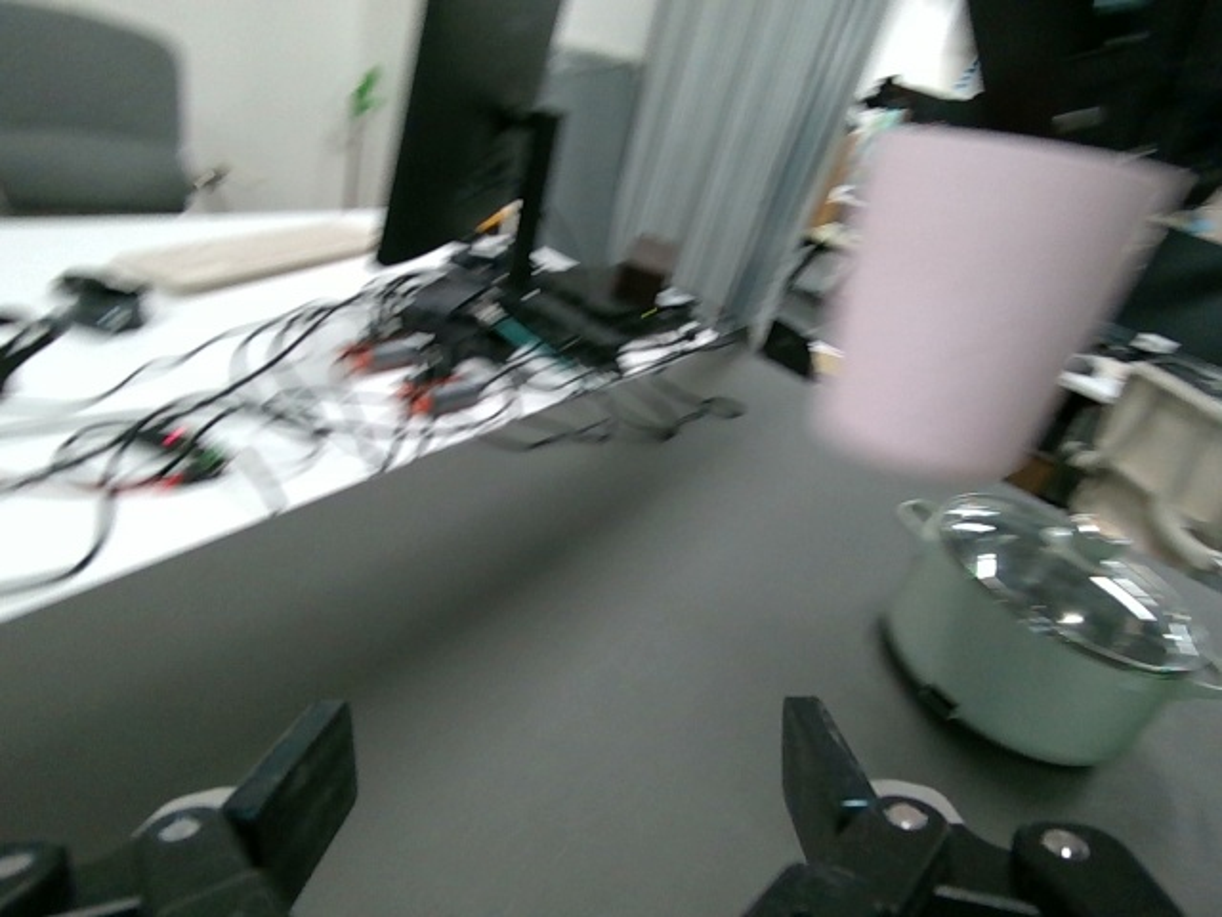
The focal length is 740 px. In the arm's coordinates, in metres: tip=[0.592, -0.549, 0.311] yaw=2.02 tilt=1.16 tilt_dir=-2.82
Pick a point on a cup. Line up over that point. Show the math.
Cup: at (974, 287)
Spot straight below the gripper: below the image
Error right in the image: about 0.089 m
Error up in the image: about 0.096 m
Image right, in the arm's axes = (cos(yaw), sin(yaw)) = (cos(2.02), sin(2.02)) = (-0.434, 0.901)
Image up, in the arm's axes = (-sin(yaw), cos(yaw)) = (-0.901, -0.434)
Move = error right * image right + error up * image up = 0.089 * (-0.434, 0.901) + 0.096 * (-0.901, -0.434) = (-0.125, 0.039) m
Target = tip + move = (0.592, -0.549) + (-0.125, 0.039) = (0.467, -0.510) m
Distance to move = sqrt((-0.125)^2 + 0.039^2) = 0.131 m
Lined up before moving (within 0.02 m)? 0.131 >= 0.02, so no
